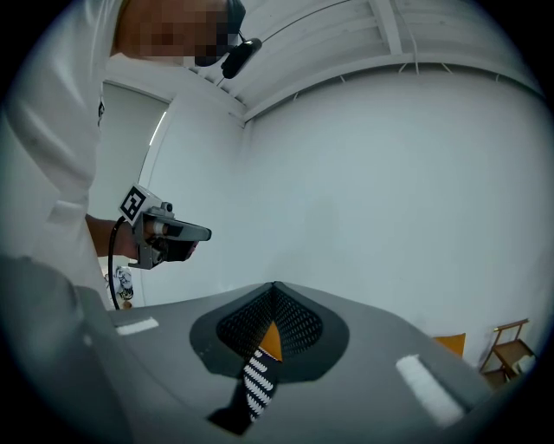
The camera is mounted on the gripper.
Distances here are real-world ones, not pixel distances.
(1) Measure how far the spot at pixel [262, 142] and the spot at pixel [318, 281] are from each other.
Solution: about 155.7 centimeters
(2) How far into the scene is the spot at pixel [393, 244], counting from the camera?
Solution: about 60.7 centimeters
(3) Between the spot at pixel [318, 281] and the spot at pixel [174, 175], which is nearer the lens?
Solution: the spot at pixel [318, 281]
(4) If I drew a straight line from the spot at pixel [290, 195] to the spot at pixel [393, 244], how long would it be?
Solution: about 83.3 centimeters
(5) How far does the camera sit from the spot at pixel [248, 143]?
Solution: about 153.9 centimeters
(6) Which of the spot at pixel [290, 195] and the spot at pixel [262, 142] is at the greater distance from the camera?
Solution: the spot at pixel [262, 142]
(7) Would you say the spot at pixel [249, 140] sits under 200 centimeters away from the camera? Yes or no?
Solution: yes
